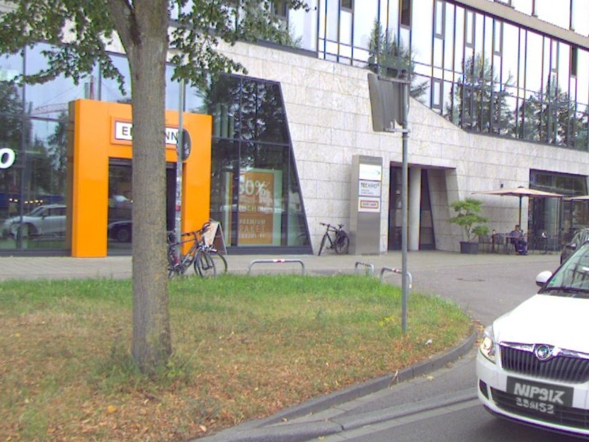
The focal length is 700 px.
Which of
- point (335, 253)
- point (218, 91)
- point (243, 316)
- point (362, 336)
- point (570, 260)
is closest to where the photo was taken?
point (570, 260)

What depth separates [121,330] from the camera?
18.9 ft

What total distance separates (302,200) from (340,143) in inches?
102

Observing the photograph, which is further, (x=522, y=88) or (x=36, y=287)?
(x=522, y=88)

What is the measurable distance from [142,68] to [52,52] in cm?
316

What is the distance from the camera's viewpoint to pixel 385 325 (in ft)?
28.8

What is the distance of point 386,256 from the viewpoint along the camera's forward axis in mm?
23943

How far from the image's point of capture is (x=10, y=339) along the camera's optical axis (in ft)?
23.9

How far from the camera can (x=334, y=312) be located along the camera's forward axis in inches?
382

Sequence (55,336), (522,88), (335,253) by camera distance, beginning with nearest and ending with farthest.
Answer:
(55,336)
(335,253)
(522,88)

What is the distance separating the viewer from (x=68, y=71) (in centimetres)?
890

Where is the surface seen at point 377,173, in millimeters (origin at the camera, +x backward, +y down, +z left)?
(-24863, -1643, -2960)

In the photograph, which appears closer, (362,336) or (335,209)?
(362,336)

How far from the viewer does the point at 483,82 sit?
3020 cm

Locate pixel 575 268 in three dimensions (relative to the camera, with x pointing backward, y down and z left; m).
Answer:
(-6.20, 0.41, -2.51)

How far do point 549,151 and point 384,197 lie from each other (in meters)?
11.4

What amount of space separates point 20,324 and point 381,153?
63.0 feet

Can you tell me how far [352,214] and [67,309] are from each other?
16.2 meters

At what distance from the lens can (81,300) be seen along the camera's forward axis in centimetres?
1006

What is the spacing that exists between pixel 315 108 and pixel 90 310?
51.4 feet

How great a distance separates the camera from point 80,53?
8.67 meters

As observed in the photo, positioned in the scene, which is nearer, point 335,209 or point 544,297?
point 544,297

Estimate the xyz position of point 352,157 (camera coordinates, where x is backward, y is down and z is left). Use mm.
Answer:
(-25010, -2182, -2073)
